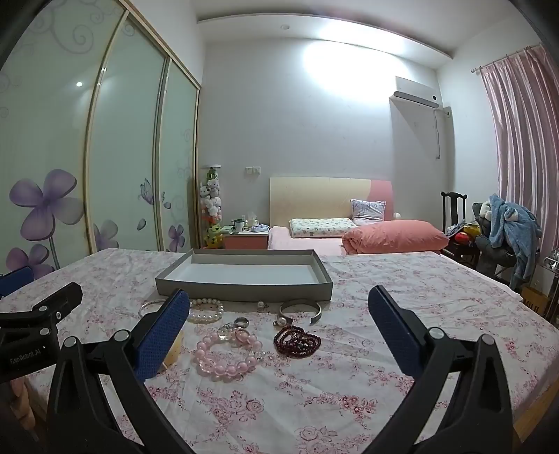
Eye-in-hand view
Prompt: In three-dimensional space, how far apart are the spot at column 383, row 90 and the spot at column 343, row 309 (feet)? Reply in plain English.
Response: Best guess: 9.8 feet.

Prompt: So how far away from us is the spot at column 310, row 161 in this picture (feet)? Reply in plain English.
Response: Its depth is about 7.8 feet.

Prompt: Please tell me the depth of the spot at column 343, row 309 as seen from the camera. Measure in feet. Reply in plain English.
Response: 1.1 feet from the camera.

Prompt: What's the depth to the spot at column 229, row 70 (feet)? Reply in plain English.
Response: Its depth is about 7.1 feet.

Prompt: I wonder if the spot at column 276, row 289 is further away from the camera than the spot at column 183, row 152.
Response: no

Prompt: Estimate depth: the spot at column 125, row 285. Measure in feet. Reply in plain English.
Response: About 1.2 feet.

